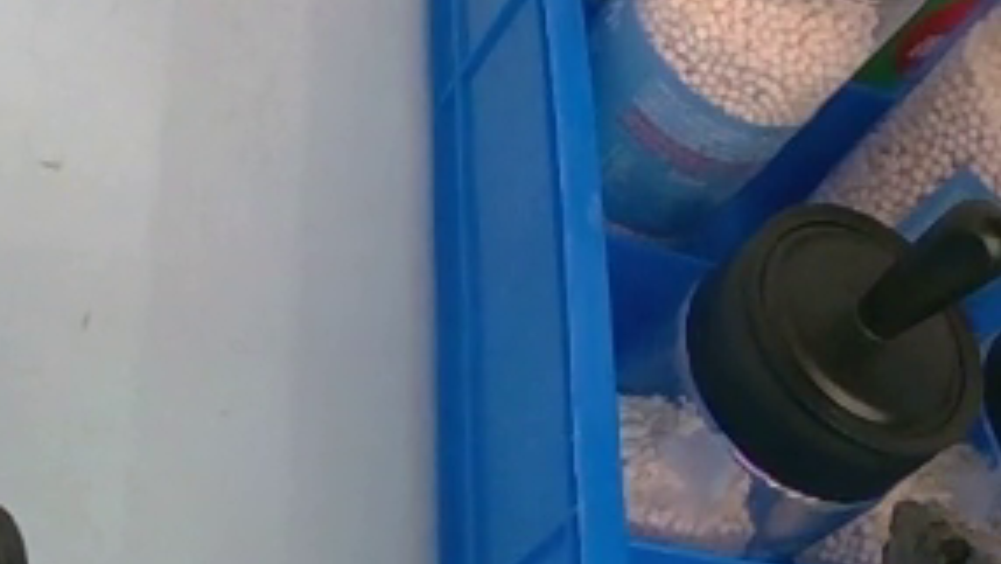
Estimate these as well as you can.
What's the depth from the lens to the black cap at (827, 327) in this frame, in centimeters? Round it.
~31 cm.
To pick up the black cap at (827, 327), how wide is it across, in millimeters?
~66 mm.
